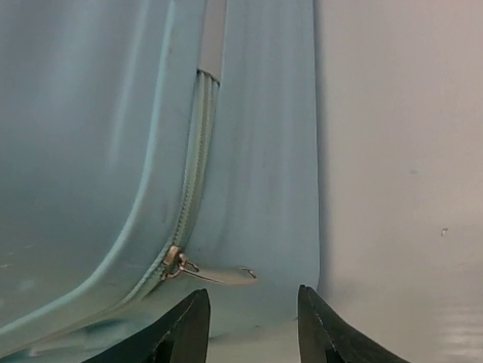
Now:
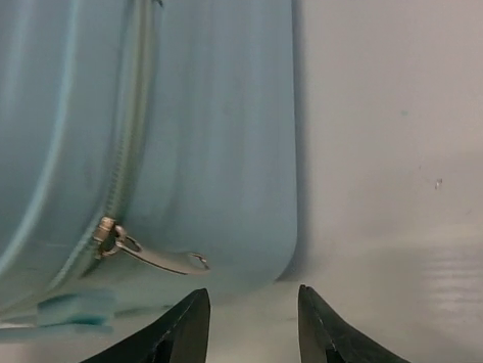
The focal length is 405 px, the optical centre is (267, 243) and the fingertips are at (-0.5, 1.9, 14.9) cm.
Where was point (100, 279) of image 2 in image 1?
[155, 302]
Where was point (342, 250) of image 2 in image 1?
[360, 287]
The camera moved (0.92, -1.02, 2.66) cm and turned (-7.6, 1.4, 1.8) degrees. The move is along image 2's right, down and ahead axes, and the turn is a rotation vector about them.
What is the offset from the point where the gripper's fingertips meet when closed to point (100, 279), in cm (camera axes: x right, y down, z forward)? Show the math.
Match in image 1: (155, 302)
Lens distortion: small
Without the rotation = (155, 302) rotated by (7.6, -1.4, -1.8) degrees = (147, 252)
Disparity in x = 147 - 100 = 47 px
Pixels from centre = 147 - 267 = -120 px
Depth = (focal length * move right - pixels from centre * move ahead) / disparity = (405 * 0.92 - (-120) * 2.66) / 47 = (372.6 - (-319.2)) / 47 = 691.8 / 47 = 14.7 cm
Right of the camera = (x - centre x) * depth / focal length = (100 - 267) * 14.7 / 405 = -6.1 cm
Down from the camera = (y - centre y) * depth / focal length = (279 - 243) * 14.7 / 405 = 1.3 cm
Offset = (right, down, depth) - fingertips = (-6.1, 1.3, 14.7) - (-0.5, 1.9, 14.9) = (-5.6, -0.6, -0.2) cm
Between the fingers? no
